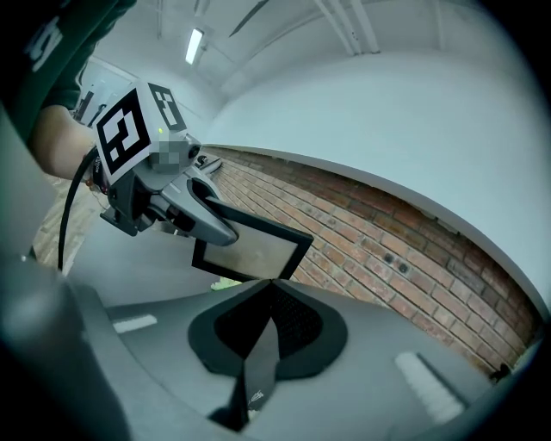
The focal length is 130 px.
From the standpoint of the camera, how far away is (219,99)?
2.82m

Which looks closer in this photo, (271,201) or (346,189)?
(346,189)

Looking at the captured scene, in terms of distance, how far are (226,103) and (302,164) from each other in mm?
3777

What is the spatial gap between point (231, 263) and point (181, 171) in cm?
13.5

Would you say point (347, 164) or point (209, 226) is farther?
point (347, 164)

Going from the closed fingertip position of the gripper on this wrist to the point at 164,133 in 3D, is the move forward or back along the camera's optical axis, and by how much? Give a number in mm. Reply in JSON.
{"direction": "back", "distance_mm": 36}

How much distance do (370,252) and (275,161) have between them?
0.86 meters

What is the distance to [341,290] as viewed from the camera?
466 mm

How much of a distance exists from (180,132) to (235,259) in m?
0.17

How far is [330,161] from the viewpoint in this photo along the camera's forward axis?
526mm

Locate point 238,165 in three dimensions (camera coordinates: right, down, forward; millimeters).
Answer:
(-381, -546, 1322)

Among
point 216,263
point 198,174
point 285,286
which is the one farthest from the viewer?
point 216,263

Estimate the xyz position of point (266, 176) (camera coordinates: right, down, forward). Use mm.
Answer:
(-55, -311, 974)

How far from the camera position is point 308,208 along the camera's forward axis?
0.68m

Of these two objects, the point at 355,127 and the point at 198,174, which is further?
the point at 355,127

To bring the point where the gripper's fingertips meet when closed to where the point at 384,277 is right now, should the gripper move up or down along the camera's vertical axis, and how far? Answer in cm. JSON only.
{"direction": "down", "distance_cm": 18.1}

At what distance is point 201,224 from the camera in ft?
0.41

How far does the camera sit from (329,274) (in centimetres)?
51.9

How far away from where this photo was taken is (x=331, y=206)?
0.60 metres

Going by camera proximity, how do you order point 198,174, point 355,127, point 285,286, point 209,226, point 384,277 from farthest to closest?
1. point 355,127
2. point 384,277
3. point 198,174
4. point 209,226
5. point 285,286

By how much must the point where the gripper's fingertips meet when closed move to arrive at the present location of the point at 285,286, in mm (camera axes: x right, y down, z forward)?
(16, 2, -11)

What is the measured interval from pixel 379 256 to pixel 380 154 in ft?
1.30

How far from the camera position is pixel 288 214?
2.448ft

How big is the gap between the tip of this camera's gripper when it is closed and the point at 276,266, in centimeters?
8.5

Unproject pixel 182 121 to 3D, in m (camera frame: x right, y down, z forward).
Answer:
(-0.097, -0.103, 0.104)

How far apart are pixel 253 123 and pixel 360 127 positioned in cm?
106.7

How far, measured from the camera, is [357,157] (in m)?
0.45
